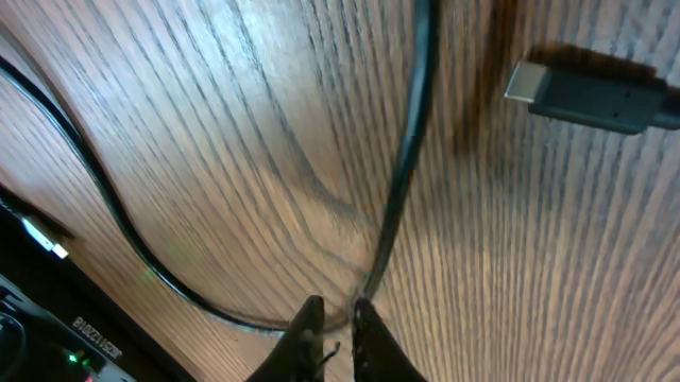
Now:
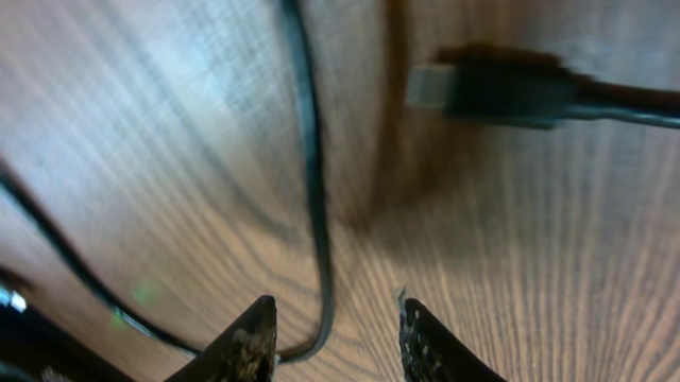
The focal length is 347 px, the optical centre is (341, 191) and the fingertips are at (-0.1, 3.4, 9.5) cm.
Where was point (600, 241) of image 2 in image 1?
[648, 243]
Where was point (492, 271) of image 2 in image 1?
[536, 261]
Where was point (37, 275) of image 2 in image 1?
[81, 226]
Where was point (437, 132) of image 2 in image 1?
[516, 125]
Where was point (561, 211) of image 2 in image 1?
[618, 212]
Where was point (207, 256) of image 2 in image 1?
[257, 225]
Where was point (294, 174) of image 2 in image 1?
[365, 153]
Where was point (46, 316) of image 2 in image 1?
[79, 267]
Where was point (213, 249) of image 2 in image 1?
[264, 219]
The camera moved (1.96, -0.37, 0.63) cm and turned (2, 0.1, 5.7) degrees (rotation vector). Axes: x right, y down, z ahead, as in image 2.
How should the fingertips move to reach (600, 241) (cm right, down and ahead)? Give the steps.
Match in image 1: (648, 243)
Lens distortion: small
Without the rotation = (648, 243) rotated by (-2, -0.1, -5.7) degrees = (652, 224)
Shift in x = 652 - 600 = 52 px
Pixels from centre = 652 - 341 = 311 px
Depth = (focal length · move right - pixels from centre · move ahead) / shift = (347 · 1.96 - 311 · 0.63) / 52 = (680.12 - 195.93) / 52 = 484.19 / 52 = 9.3 cm
Right of the camera ≈ 7.1 cm
Down from the camera ≈ 1.4 cm
From the fingertips = (right, down, depth) - fingertips = (7.1, 1.4, 9.3) - (-0.1, 3.4, 9.5) = (7.2, -2.0, -0.2) cm
If I closed now, would that point be between the fingertips? no
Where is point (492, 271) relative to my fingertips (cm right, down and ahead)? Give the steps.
Match in image 1: (536, 261)
Lens distortion: small
Without the rotation = (536, 261) rotated by (-2, -0.1, -5.7) degrees = (543, 254)
Shift in x = 543 - 492 = 51 px
Pixels from centre = 543 - 341 = 202 px
Depth = (focal length · move right - pixels from centre · move ahead) / shift = (347 · 1.96 - 202 · 0.63) / 51 = (680.12 - 127.26) / 51 = 552.86 / 51 = 10.8 cm
Right of the camera = (x - centre x) · depth / focal length = (492 - 341) · 10.8 / 347 = 4.7 cm
Down from the camera = (y - centre y) · depth / focal length = (271 - 191) · 10.8 / 347 = 2.5 cm
From the fingertips = (right, down, depth) - fingertips = (4.7, 2.5, 10.8) - (-0.1, 3.4, 9.5) = (4.8, -0.9, 1.3) cm
If I closed now, would that point be between the fingertips? no
